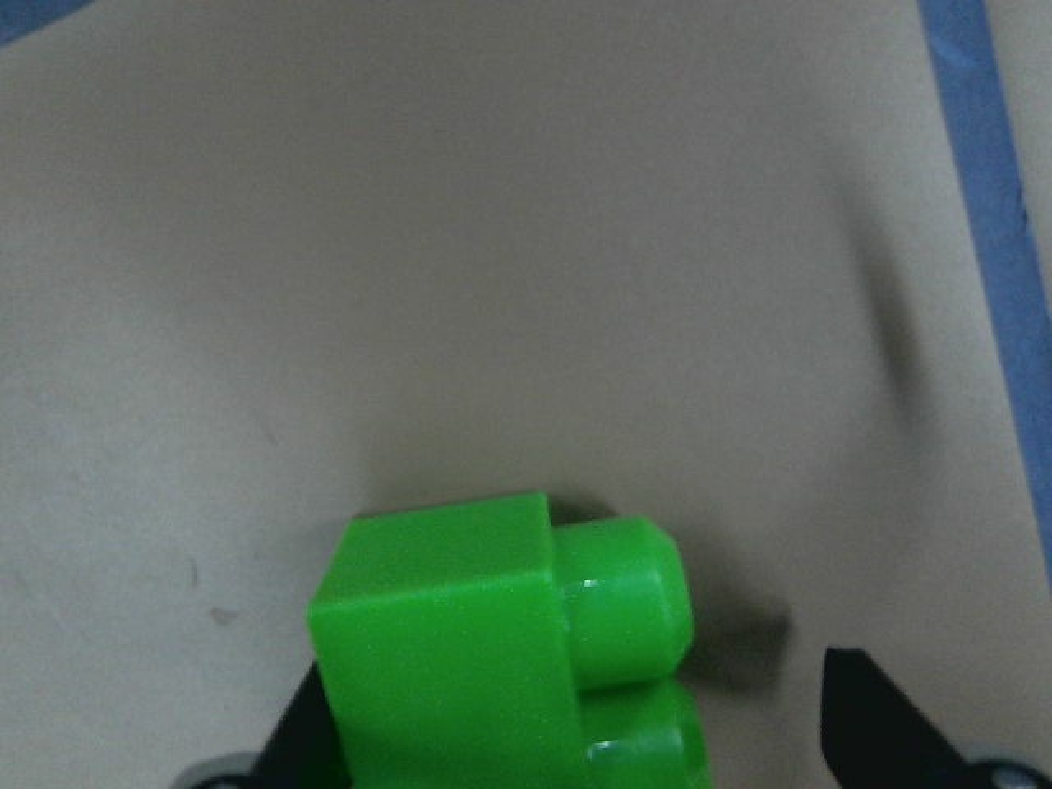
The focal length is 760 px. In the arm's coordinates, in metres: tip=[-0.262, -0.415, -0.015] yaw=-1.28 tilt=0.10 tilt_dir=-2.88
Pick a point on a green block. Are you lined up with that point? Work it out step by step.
Green block: at (498, 648)
Spot straight below the gripper: (585, 669)
Error right in the picture ≈ -0.015 m
Error up in the picture ≈ 0.029 m
Picture right, in the arm's axes = (cos(yaw), sin(yaw)) = (cos(-1.28), sin(-1.28)) = (0.287, -0.958)
Picture up, in the arm's axes = (-sin(yaw), cos(yaw)) = (0.958, 0.287)
Move = error right × picture right + error up × picture up = -0.015 × (0.287, -0.958) + 0.029 × (0.958, 0.287) = (0.023, 0.023) m
Target = tip + move = (-0.262, -0.415) + (0.023, 0.023) = (-0.239, -0.392) m
Length of the move = √(0.023² + 0.023²) = 0.033 m
Lined up (within 0.02 m)? 0.033 ≥ 0.02, so no
